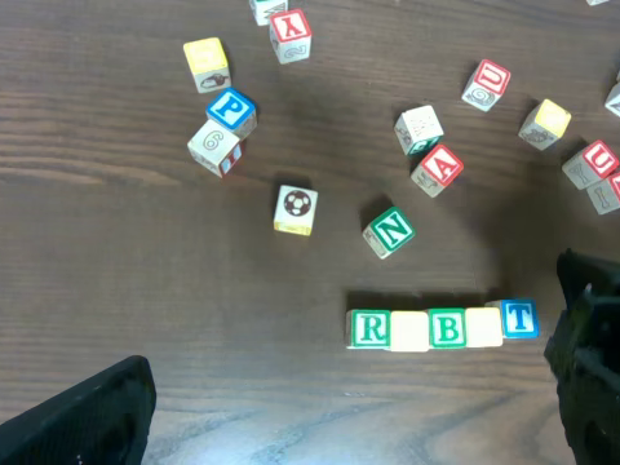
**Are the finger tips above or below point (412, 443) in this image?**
above

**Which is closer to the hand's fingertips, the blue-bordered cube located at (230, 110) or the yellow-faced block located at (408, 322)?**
yellow-faced block

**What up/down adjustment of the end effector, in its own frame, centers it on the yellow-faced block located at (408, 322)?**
down: 0.131 m

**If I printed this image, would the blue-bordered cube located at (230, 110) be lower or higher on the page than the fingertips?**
higher

